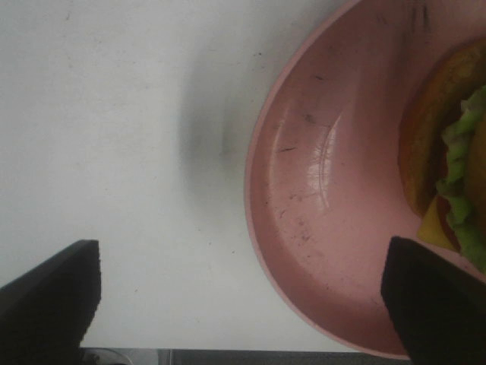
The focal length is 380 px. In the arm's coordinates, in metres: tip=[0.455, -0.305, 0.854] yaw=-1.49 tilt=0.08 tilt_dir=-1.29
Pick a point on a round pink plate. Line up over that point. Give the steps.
Round pink plate: pixel (319, 228)
Where the gripper would land: (226, 166)
Offset right in the image ≈ 0.055 m
Offset up in the image ≈ -0.038 m
Image right, in the arm's axes = (cos(yaw), sin(yaw)) = (cos(-1.49), sin(-1.49)) = (0.081, -0.997)
Image up, in the arm's axes = (-sin(yaw), cos(yaw)) = (0.997, 0.081)
Move = offset right × image right + offset up × image up = 0.055 × (0.081, -0.997) + (-0.038) × (0.997, 0.081) = (-0.033, -0.058) m
Target = tip + move = (0.455, -0.305) + (-0.033, -0.058) = (0.422, -0.363) m
Distance to move = √((-0.033)² + (-0.058)²) = 0.067 m
Lined up before moving (within 0.02 m)? 0.067 ≥ 0.02, so no
